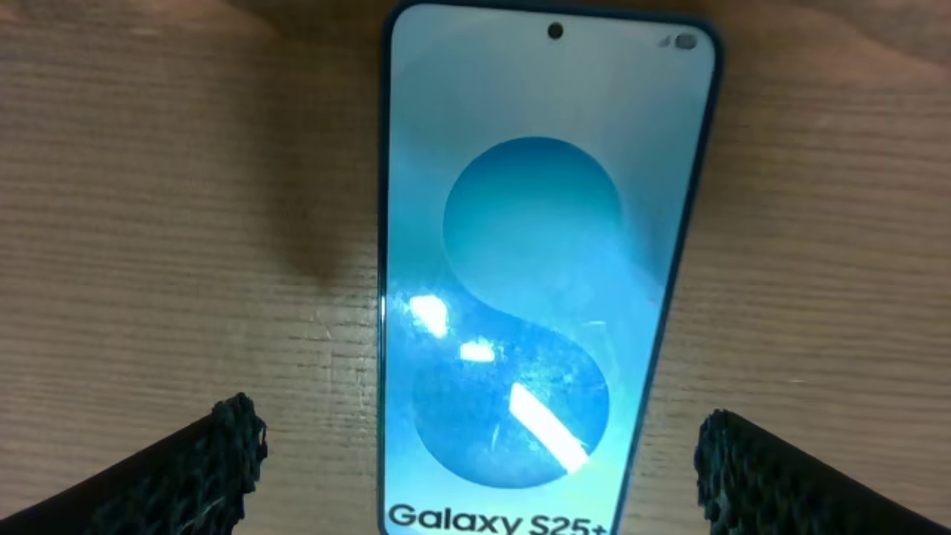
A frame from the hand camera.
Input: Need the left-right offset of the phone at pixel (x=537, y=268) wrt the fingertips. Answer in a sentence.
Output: The left/right gap between the gripper fingers and the phone at pixel (x=537, y=268) measures 1.5 cm to the right.
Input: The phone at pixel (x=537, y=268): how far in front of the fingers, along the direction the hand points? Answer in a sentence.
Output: Along the gripper's pointing direction, the phone at pixel (x=537, y=268) lies ahead of the fingertips by 3.9 cm.
